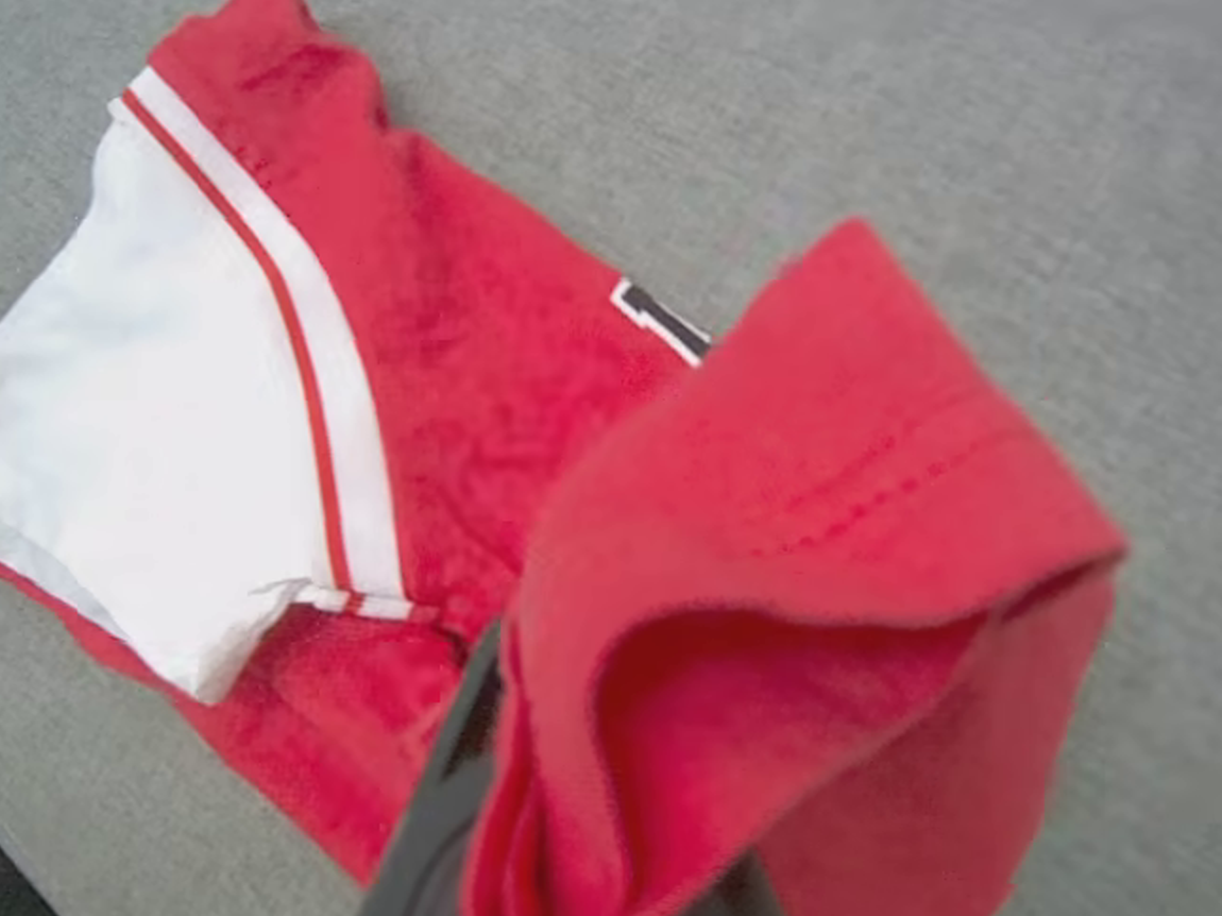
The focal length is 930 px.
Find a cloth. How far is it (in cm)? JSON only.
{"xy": [312, 357], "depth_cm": 22.4}
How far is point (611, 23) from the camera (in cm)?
25.4
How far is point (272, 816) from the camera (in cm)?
23.3
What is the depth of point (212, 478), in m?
0.23
